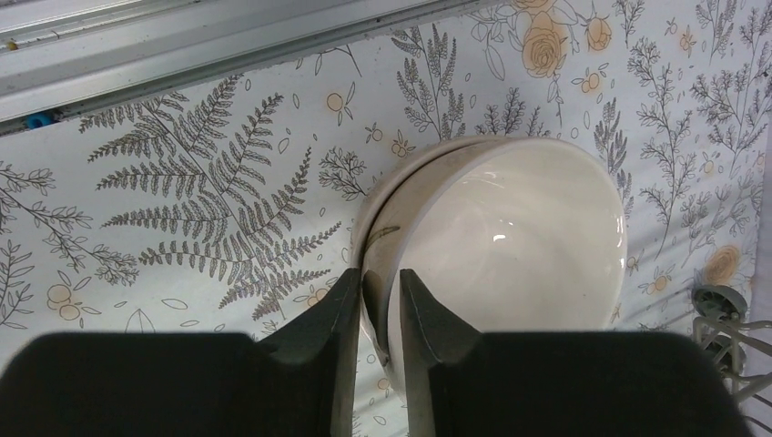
Operator: You're trying to reach the bowl located at (500, 220). Move left or right?
Robot: Right
Operator: gripper pushed 2.3 centimetres where it points... still short of the bowl located at (500, 220)? Answer yes or no.
Robot: Yes
